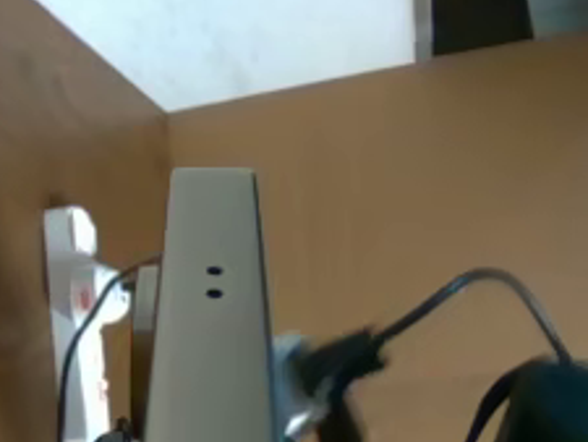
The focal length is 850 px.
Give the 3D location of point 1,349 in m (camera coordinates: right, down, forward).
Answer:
(-0.226, 0.099, 0.644)

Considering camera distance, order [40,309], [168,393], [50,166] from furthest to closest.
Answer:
[50,166] → [40,309] → [168,393]

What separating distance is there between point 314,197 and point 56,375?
1.615 ft

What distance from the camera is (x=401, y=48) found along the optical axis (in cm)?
110.5

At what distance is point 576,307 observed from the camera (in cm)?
105.7

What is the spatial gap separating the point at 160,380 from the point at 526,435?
0.841 feet

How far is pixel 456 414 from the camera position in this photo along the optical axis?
107.4cm

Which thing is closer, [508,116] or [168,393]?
[168,393]

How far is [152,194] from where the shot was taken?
1.105 metres

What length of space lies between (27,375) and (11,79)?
0.259m

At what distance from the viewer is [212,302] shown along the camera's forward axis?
0.098m

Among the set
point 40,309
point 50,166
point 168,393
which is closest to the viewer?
point 168,393

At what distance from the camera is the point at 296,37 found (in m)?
1.015

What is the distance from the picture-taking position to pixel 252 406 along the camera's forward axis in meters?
0.084

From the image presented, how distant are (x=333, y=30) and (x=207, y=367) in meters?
0.959

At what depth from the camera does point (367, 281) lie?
1.106m

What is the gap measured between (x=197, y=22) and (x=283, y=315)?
0.405m

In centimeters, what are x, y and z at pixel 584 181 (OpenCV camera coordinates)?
(35.3, -4.9, 107.2)

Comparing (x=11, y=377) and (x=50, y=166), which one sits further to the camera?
(x=50, y=166)

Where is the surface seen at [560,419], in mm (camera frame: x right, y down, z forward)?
(94, 71, 315)

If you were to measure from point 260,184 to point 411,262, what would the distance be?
0.745 feet

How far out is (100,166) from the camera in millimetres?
927

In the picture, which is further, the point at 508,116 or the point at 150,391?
the point at 508,116
